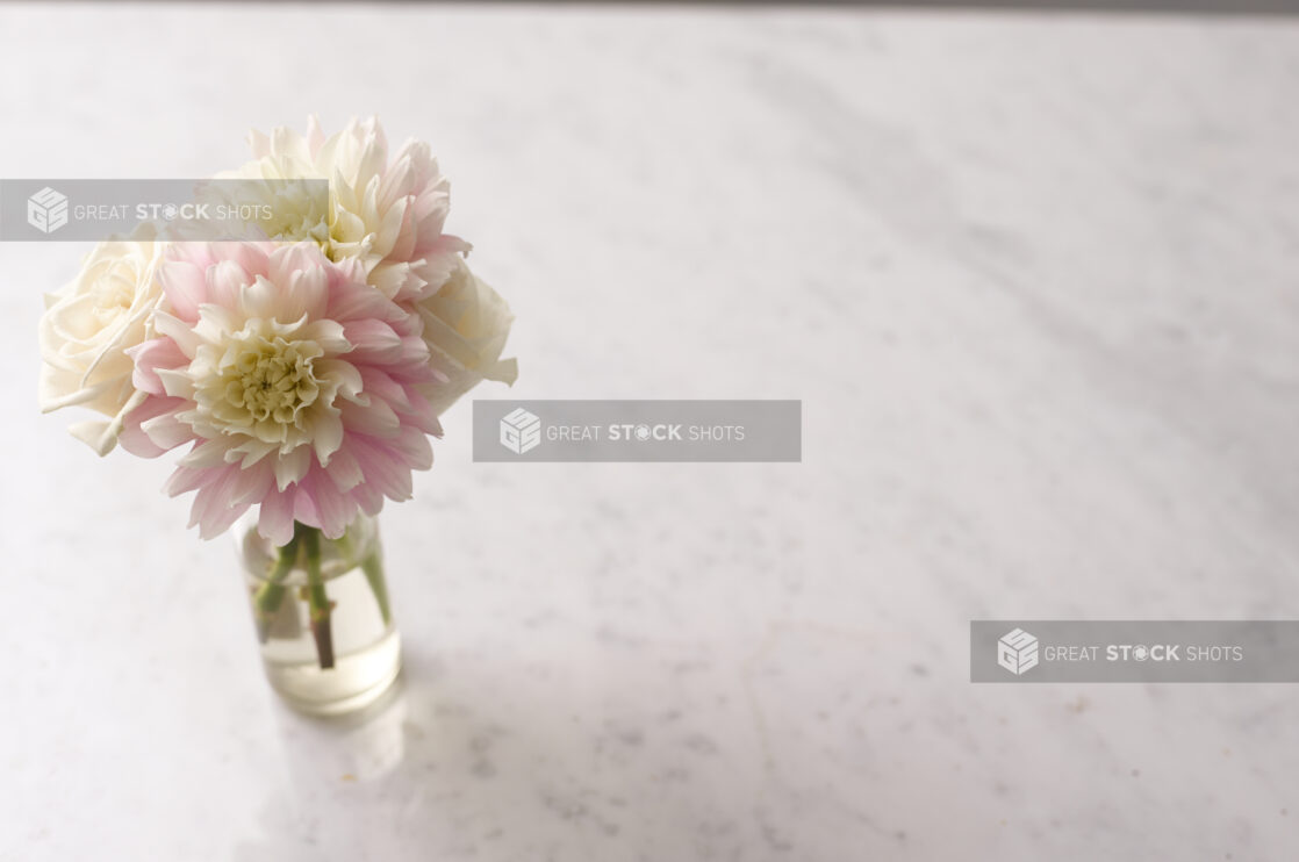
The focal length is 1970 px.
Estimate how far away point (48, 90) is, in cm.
103.5
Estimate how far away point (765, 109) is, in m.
1.053
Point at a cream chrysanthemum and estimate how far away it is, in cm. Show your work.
Position in the image: (360, 202)
Edges: (251, 141), (456, 257)
Span in pixels = √((456 - 251)² + (257 - 141)²) = 236 px
True span ≈ 7.3 cm
Distance from the camera = focal length × true span / span in pixels = 1970 × 7.3 / 236 = 60.9 cm
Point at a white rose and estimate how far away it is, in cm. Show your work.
Position in the image: (99, 335)
Edges: (76, 437), (141, 229)
Span in pixels = √((141 - 76)² + (437 - 229)²) = 218 px
True span ≈ 6.8 cm
Distance from the camera = focal length × true span / span in pixels = 1970 × 6.8 / 218 = 61.4 cm
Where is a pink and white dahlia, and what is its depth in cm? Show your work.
Position in the image: (281, 388)
Edges: (158, 279), (408, 493)
Span in pixels = √((408 - 158)² + (493 - 279)²) = 329 px
True span ≈ 9.9 cm
Distance from the camera = focal length × true span / span in pixels = 1970 × 9.9 / 329 = 59.3 cm
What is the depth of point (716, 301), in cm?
92.4
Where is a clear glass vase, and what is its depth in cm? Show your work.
Position in the image: (322, 616)
Edges: (255, 511), (356, 709)
Span in pixels = √((356 - 255)² + (709 - 511)²) = 222 px
True span ≈ 8.0 cm
Distance from the camera = focal length × true span / span in pixels = 1970 × 8.0 / 222 = 71.0 cm
